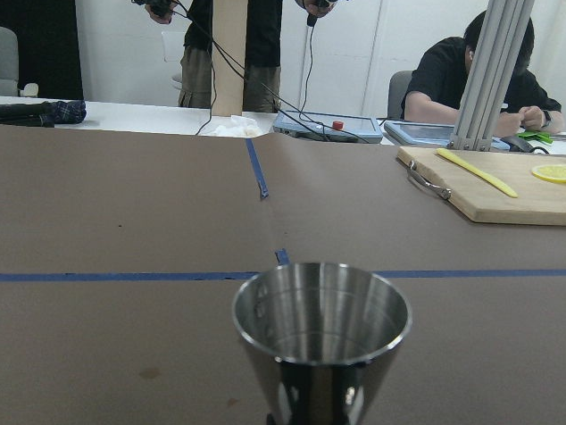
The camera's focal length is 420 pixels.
1. Estimate how far from the lens the spot at 71,107 is. Answer in inches.
40.1 inches
2. What's the depth to the spot at 349,61? Answer in inches.
100.3 inches
3. what is distance of the spot at 97,412 to the camera
Answer in inches.
8.3 inches
4. If I'm looking through this camera, how far away is the spot at 147,355? Answer in inches.
9.7 inches
